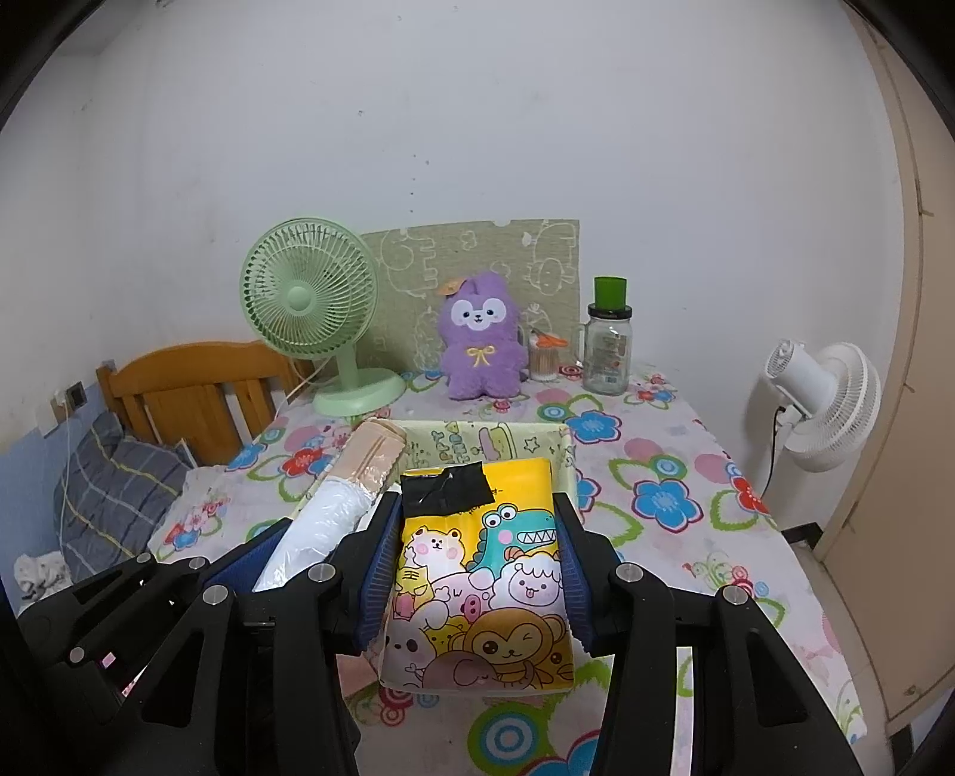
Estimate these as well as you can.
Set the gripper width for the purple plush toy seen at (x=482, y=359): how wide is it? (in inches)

~4.7 inches

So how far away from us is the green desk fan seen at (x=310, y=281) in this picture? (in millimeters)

~443 millimeters

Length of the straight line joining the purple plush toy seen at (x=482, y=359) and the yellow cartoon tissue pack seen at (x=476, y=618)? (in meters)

~0.503 meters

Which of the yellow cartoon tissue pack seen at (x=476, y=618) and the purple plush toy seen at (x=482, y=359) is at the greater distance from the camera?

the purple plush toy

